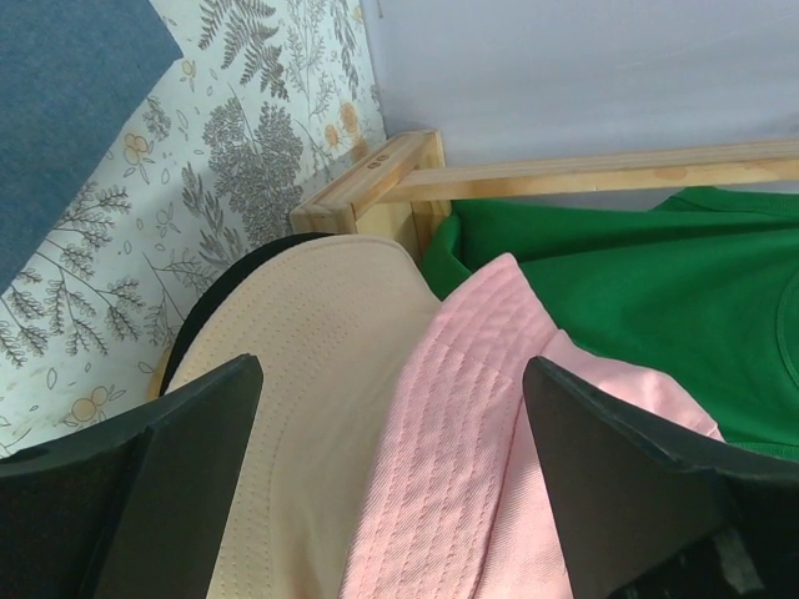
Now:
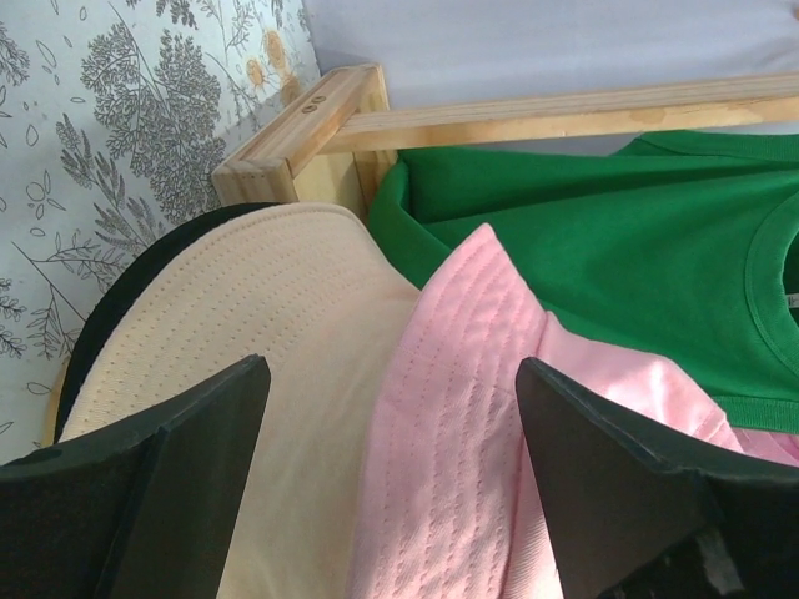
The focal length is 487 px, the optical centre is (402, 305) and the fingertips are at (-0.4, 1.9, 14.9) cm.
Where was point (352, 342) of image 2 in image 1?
[392, 340]
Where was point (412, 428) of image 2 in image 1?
[428, 393]
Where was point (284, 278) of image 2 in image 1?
[340, 290]
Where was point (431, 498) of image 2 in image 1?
[437, 442]
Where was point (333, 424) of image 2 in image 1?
[371, 398]
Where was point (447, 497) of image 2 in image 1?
[451, 444]
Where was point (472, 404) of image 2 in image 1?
[478, 382]
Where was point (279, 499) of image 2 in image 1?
[320, 453]
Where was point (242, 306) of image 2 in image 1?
[303, 310]
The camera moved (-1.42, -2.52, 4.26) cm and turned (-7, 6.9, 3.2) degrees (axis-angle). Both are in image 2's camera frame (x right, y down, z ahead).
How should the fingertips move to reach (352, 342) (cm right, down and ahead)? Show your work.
In image 1: (392, 340)
Lens distortion: small
With the camera's turn undone = (392, 340) rotated by (7, -6.9, -3.2) degrees = (333, 283)
Disparity in y = 283 - 342 = -59 px
Pixels from centre = 283 - 305 = -22 px
Depth = (focal length * move down - pixels from centre * move ahead) / disparity = (487 * (-2.52) - (-22) * 4.26) / (-59) = (-1227.24 - (-93.72)) / (-59) = -1133.52 / (-59) = 19.2 cm
Right of the camera = (x - centre x) * depth / focal length = (352 - 402) * 19.2 / 487 = -2.0 cm
Down from the camera = (y - centre y) * depth / focal length = (342 - 305) * 19.2 / 487 = 1.5 cm
From the fingertips = (right, down, depth) - fingertips = (-2.0, 1.5, 19.2) - (-0.4, 1.9, 14.9) = (-1.6, -0.4, 4.3) cm
Would closing now pinch that exact spot? no
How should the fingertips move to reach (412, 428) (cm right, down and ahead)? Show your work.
In image 1: (428, 393)
Lens distortion: small
With the camera's turn undone = (428, 393) rotated by (7, -6.9, -3.2) degrees = (372, 333)
Disparity in y = 333 - 428 = -95 px
Pixels from centre = 333 - 305 = 28 px
Depth = (focal length * move down - pixels from centre * move ahead) / disparity = (487 * (-2.52) - 28 * 4.26) / (-95) = (-1227.24 - 119.28) / (-95) = -1346.52 / (-95) = 14.2 cm
Right of the camera = (x - centre x) * depth / focal length = (412 - 402) * 14.2 / 487 = 0.3 cm
Down from the camera = (y - centre y) * depth / focal length = (428 - 305) * 14.2 / 487 = 3.6 cm
From the fingertips = (right, down, depth) - fingertips = (0.3, 3.6, 14.2) - (-0.4, 1.9, 14.9) = (0.7, 1.7, -0.7) cm
Would closing now pinch that exact spot? yes
